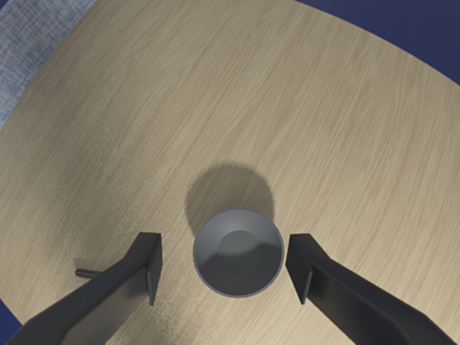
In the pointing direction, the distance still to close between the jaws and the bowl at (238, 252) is 19.9 cm.
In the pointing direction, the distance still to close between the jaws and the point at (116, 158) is 29.6 cm.
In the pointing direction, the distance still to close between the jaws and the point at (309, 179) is 23.5 cm.
